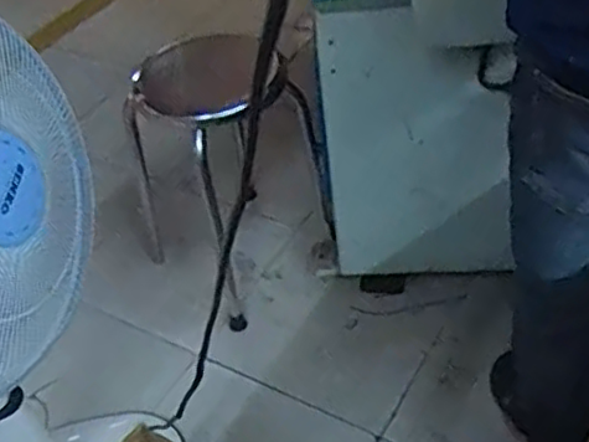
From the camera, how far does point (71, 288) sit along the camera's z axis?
0.936 meters

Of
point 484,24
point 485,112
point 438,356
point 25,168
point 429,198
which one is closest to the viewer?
point 25,168

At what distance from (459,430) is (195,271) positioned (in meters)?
0.669

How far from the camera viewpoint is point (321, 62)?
1.207 meters

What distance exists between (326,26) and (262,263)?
0.741 metres

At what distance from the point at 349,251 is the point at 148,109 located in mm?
475

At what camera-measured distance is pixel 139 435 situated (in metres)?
1.009

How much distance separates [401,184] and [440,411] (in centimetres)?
42.8

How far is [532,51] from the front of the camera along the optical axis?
0.764 metres

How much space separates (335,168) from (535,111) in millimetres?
582

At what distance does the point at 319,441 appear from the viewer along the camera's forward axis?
1408 millimetres

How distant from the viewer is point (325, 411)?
147.8 cm

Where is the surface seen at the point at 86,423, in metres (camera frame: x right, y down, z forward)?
(-0.413, 0.402, 1.530)

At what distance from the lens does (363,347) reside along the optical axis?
1570 mm

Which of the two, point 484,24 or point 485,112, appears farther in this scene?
point 485,112

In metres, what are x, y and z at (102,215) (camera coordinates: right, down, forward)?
(-0.435, -0.013, 1.746)

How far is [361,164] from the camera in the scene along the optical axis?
4.455ft

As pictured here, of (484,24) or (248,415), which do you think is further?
(248,415)

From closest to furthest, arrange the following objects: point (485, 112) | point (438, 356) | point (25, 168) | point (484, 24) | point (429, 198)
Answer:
1. point (25, 168)
2. point (484, 24)
3. point (485, 112)
4. point (429, 198)
5. point (438, 356)

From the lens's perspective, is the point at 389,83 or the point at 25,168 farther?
the point at 389,83

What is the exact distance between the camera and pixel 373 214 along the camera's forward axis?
1435mm

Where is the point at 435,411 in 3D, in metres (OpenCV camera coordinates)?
(0.261, 0.351, 1.435)

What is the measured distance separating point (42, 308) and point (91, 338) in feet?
2.633
